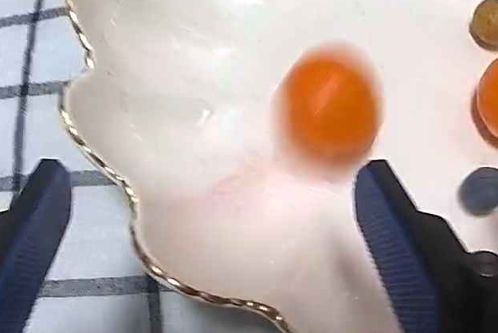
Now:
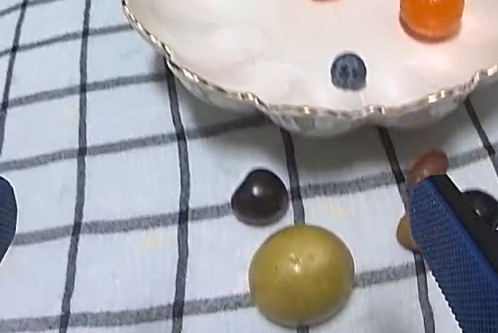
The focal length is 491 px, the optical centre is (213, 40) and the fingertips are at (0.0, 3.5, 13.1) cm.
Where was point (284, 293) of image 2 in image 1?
out of view
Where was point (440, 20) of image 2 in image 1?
out of view
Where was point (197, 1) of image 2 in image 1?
[182, 61]
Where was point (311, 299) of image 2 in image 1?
out of view
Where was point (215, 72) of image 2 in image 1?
[206, 197]
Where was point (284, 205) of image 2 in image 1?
out of view
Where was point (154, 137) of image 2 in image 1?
[114, 282]
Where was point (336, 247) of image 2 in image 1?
out of view
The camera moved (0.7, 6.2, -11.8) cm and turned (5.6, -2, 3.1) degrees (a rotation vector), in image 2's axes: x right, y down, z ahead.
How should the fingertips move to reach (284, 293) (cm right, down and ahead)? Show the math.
Same point in image 1: out of view, so can't triangulate
Depth by eye ≈ 18.5 cm
Right of the camera ≈ 3.0 cm
Down from the camera ≈ 10.6 cm
From the fingertips = (right, down, depth) − fingertips = (3.0, 10.6, 18.5) − (0.0, 3.5, 13.1) = (3.0, 7.1, 5.4) cm
Would the fingertips close on that exact spot? no
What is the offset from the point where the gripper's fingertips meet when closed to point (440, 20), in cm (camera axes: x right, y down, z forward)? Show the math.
Same point in image 1: out of view, so can't triangulate
Depth by eye ≈ 29.2 cm
Right of the camera ≈ 14.6 cm
Down from the camera ≈ -1.3 cm
From the fingertips = (right, down, depth) − fingertips = (14.6, -1.3, 29.2) − (0.0, 3.5, 13.1) = (14.6, -4.8, 16.1) cm
Would the fingertips close on that exact spot? no
